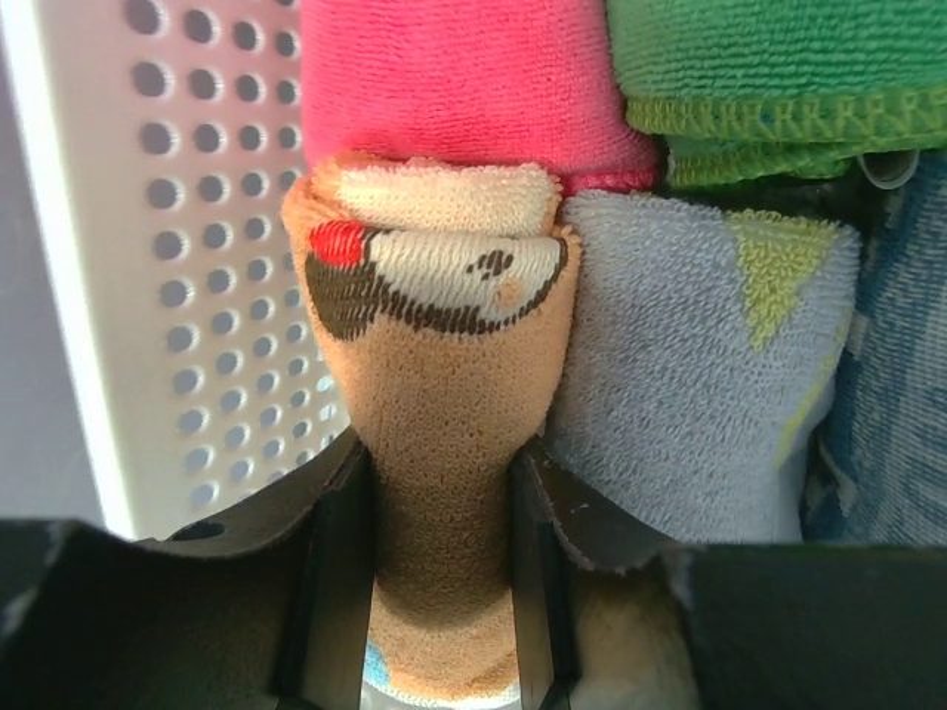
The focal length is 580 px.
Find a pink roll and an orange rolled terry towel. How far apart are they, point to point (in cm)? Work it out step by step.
Pink roll: at (459, 82), depth: about 9.6 cm
Orange rolled terry towel: at (444, 340), depth: about 10.0 cm
Difference in the image plane: about 4.3 cm
Depth difference = 10.0 - 9.6 = 0.4 cm
Straight-line distance = sqrt(difference in the image plane^2 + depth difference^2) = sqrt(4.3^2 + 0.4^2) = 4.3 cm
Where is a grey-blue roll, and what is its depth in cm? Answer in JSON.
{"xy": [681, 370], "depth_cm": 10.4}
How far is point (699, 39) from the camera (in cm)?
7.7
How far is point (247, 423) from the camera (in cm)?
16.2
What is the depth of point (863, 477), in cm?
11.1
